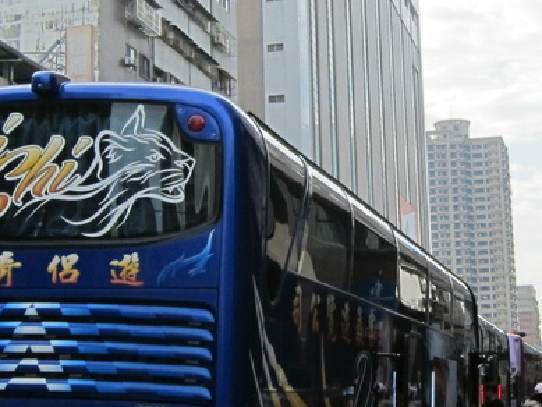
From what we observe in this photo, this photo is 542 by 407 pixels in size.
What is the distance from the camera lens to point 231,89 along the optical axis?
7310 cm

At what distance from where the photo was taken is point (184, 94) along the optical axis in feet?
23.8

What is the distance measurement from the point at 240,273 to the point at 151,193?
73cm

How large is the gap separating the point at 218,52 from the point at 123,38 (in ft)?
45.5

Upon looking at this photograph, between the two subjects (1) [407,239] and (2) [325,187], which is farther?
(1) [407,239]

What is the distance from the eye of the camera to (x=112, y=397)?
22.6 feet

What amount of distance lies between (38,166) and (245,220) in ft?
4.42

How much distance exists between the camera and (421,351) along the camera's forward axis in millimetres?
13011

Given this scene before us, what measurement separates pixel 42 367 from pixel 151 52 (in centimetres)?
5301

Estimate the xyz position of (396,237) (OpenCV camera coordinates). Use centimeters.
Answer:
(130, 35, 1226)

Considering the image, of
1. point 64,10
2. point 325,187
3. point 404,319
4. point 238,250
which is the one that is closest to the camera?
point 238,250

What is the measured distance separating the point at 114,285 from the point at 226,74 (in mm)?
64678

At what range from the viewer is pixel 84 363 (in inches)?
275

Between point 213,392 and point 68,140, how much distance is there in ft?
5.94

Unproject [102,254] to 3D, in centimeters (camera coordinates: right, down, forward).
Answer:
(-98, 30, 710)

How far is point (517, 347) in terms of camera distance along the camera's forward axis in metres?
36.9

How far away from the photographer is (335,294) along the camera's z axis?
9.09 m

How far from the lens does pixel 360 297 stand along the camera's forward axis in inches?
393

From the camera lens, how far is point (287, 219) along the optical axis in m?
7.90

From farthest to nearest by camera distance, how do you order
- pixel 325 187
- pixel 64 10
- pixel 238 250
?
pixel 64 10 → pixel 325 187 → pixel 238 250

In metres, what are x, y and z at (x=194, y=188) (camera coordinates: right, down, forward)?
(-0.44, -0.09, 7.08)

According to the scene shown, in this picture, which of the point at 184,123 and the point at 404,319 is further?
the point at 404,319
